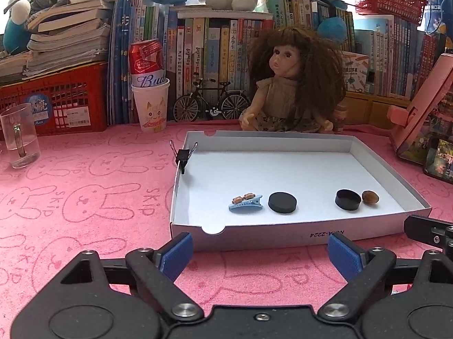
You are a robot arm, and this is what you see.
Compared with the black binder clip, is the black disc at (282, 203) on the right or the left in the picture? Return JSON.
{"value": "right"}
Toward which side of the frame must the brown nut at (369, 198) be moved to get to the black disc? Say left or right. Return JSON.
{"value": "left"}
Is the black disc narrow enough to fit in the gripper, which opens to 0.083 m? Return JSON.
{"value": true}
